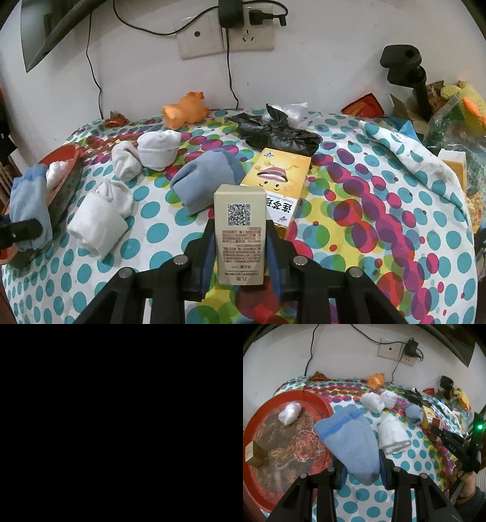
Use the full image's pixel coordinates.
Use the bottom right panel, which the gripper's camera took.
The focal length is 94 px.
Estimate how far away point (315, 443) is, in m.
0.172
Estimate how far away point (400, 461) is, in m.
0.179
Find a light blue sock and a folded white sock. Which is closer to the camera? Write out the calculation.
Light blue sock: at (349, 438), depth ~ 9.1 cm
Folded white sock: at (392, 435), depth ~ 16.3 cm
Depths: 9.1 < 16.3
Answer: light blue sock
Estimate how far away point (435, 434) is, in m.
0.191
